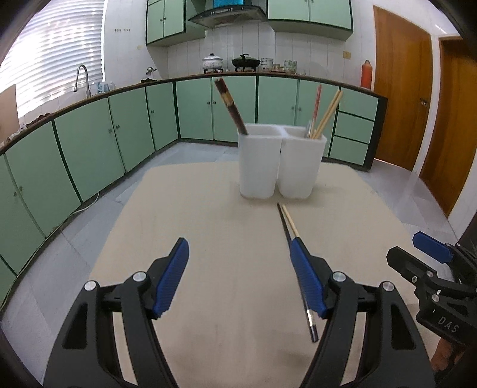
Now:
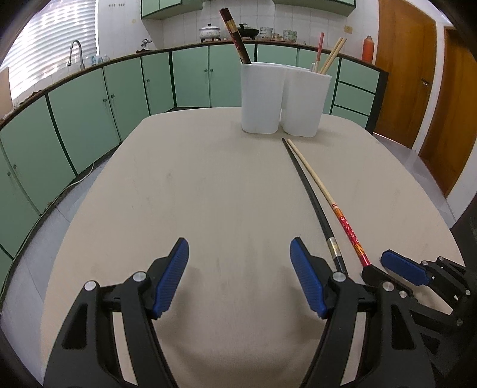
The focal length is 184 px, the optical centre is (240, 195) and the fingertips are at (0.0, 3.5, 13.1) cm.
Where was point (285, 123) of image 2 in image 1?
[281, 185]
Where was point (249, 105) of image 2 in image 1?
[248, 174]
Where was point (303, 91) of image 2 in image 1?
[301, 159]
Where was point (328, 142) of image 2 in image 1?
[322, 201]
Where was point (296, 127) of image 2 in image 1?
[291, 190]
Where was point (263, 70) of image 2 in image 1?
[259, 141]
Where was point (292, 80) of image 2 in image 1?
[288, 147]
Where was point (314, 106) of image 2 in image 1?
[309, 170]
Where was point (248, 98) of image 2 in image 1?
[247, 168]
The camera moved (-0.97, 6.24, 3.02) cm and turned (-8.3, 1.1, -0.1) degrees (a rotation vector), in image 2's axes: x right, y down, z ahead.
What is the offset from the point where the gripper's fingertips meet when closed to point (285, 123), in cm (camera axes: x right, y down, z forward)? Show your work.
Same point in image 1: (281, 185)
Lens distortion: too large to triangulate
Depth ≈ 30.3 cm
Right of the camera ≈ 8.1 cm
Down from the camera ≈ -12.9 cm
Offset = (right, down, depth) - fingertips = (8.1, -12.9, 30.3) - (0.0, 3.5, 13.1) = (8.1, -16.4, 17.2) cm
Is that point where the fingertips would close? no
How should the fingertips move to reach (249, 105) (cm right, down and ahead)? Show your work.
Same point in image 1: (248, 174)
Lens distortion: too large to triangulate
Depth ≈ 26.9 cm
Right of the camera ≈ 1.5 cm
Down from the camera ≈ -14.5 cm
Offset = (right, down, depth) - fingertips = (1.5, -14.5, 26.9) - (0.0, 3.5, 13.1) = (1.5, -18.0, 13.8) cm
Is that point where the fingertips would close? no
